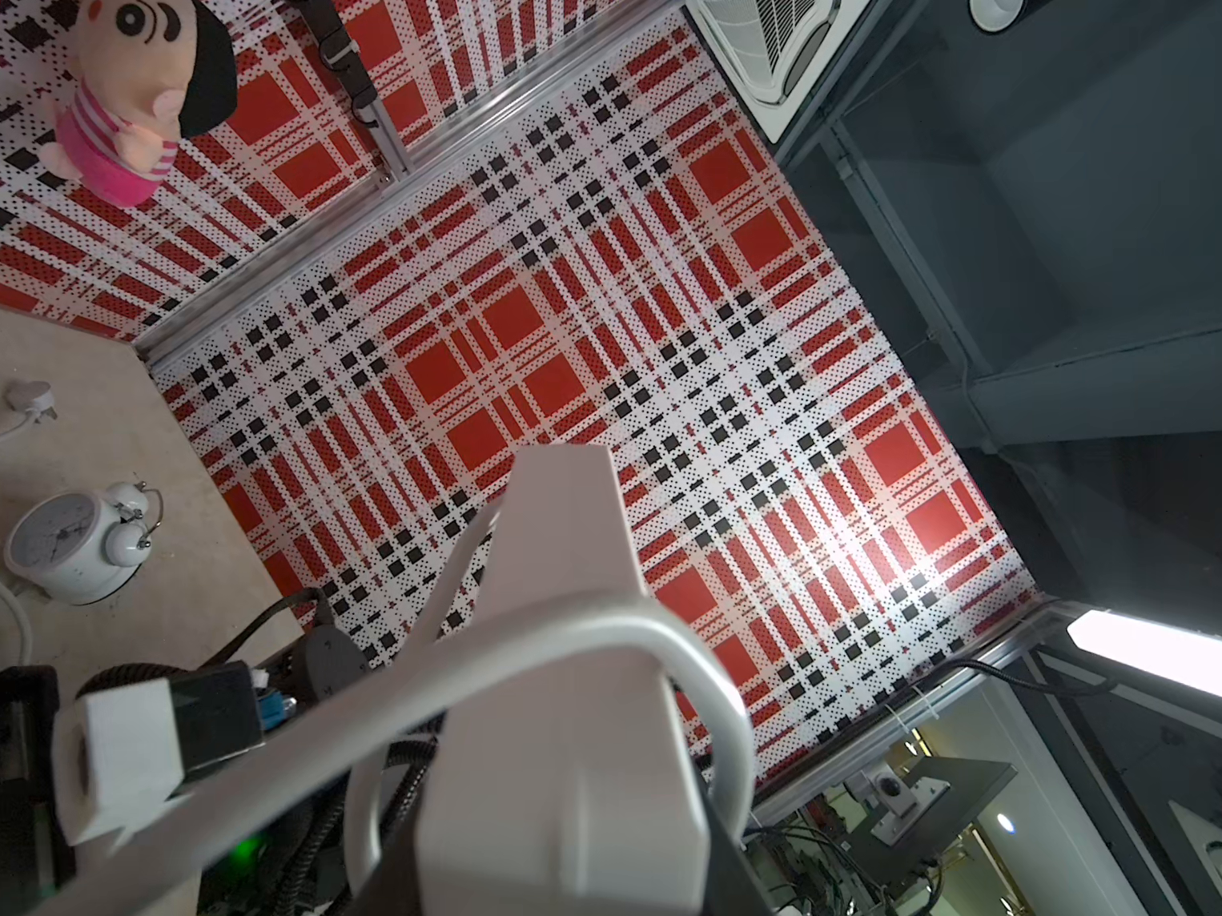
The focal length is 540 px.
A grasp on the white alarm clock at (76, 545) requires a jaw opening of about 10cm.
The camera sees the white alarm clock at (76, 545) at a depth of 43cm.
